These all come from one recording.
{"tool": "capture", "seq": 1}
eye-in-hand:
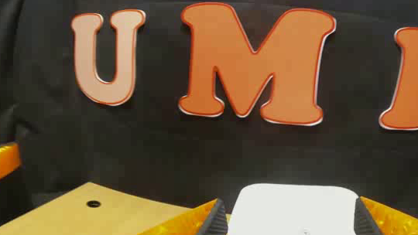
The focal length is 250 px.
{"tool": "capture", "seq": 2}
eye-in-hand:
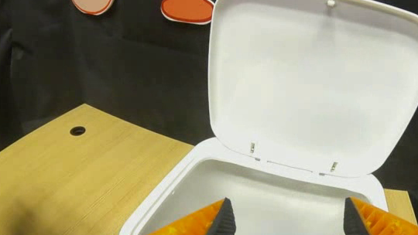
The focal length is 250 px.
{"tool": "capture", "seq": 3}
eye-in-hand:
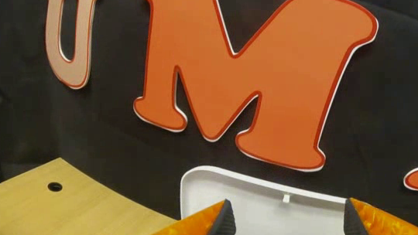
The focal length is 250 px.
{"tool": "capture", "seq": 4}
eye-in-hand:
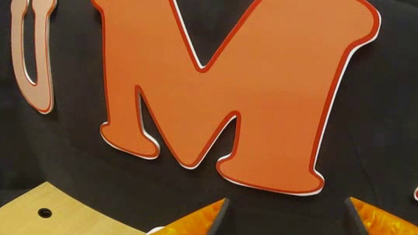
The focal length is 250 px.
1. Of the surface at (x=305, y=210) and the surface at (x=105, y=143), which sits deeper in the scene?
surface at (x=105, y=143)
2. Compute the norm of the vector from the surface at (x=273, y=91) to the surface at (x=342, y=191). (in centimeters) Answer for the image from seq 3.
20.8
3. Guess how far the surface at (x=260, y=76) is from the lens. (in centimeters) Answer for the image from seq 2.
21.2
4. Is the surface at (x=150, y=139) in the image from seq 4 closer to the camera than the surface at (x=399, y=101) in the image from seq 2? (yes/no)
No.
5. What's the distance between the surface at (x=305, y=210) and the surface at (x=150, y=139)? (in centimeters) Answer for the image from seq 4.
25.9
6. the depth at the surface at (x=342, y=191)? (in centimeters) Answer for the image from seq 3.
32.3
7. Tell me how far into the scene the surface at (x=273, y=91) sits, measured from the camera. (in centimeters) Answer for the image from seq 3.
29.0
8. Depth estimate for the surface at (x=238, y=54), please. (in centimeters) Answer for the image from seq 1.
56.0
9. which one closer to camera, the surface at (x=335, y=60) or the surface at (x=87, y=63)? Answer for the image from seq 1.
surface at (x=335, y=60)
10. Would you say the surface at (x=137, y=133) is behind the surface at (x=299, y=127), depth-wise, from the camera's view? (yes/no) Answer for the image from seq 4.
Yes.
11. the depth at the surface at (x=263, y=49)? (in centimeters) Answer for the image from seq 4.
24.4
